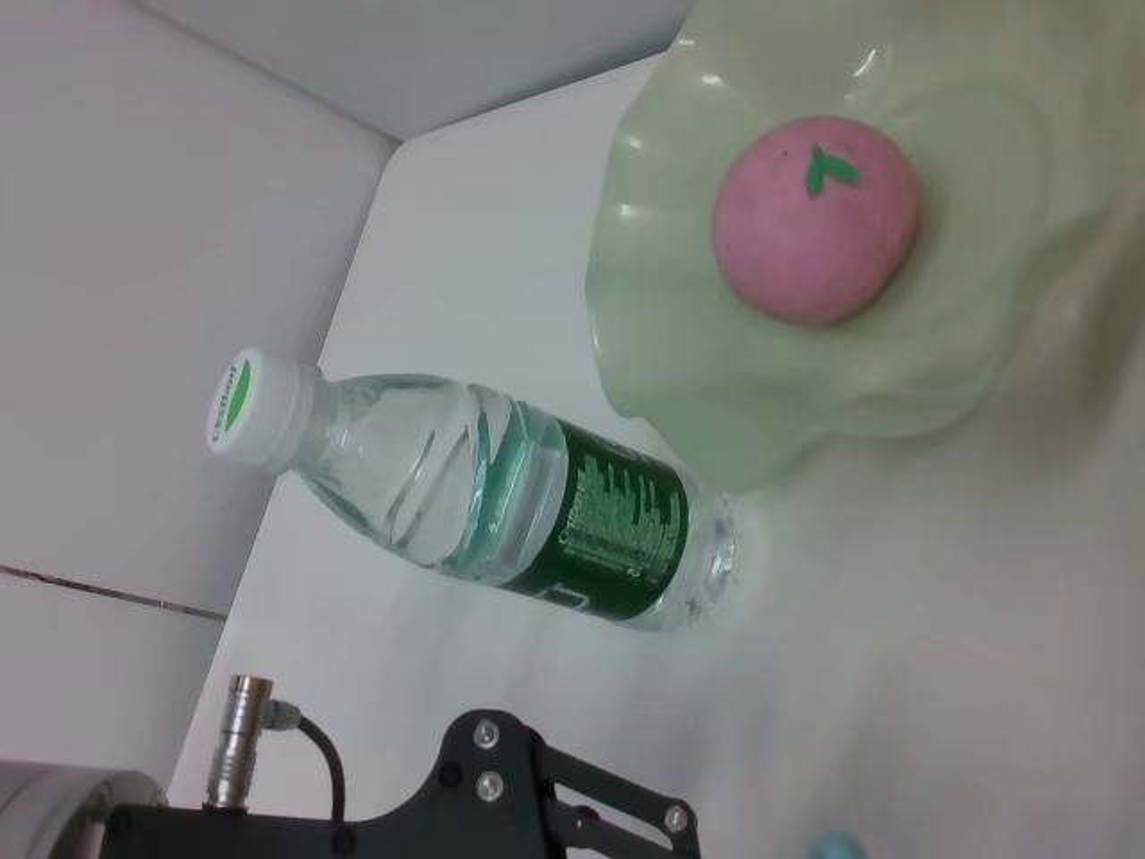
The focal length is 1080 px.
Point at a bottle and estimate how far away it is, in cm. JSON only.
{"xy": [462, 478], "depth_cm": 31.7}
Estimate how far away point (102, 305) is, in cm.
67.7
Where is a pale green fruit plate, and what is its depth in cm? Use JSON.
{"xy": [1011, 102], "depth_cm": 34.8}
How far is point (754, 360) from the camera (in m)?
0.383
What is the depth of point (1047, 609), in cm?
28.9
